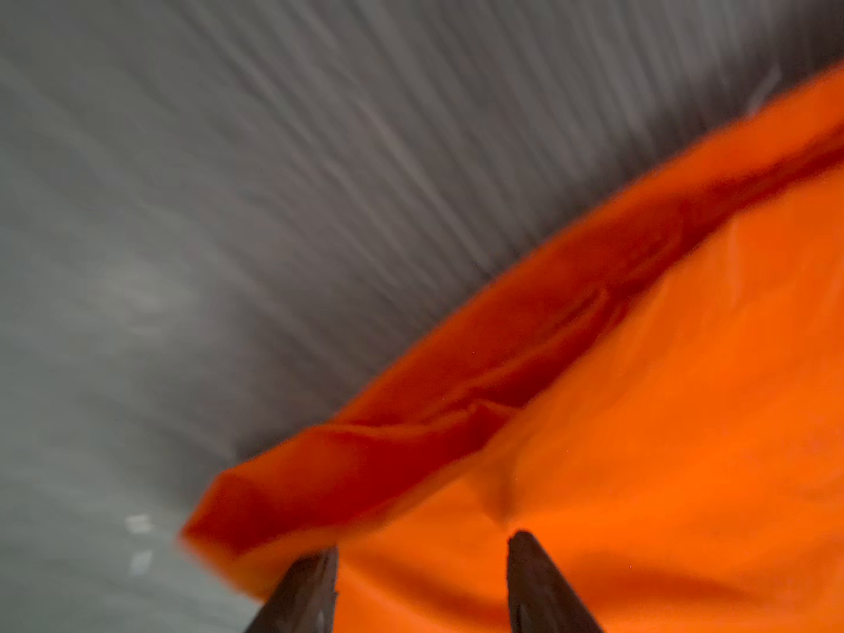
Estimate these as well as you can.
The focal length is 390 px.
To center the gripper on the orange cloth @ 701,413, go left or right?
Right, no doubt.

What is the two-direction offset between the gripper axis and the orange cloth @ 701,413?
It's 2.9 in right and 1.0 in up in the gripper's frame.

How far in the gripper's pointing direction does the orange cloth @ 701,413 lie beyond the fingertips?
0.8 in or so.

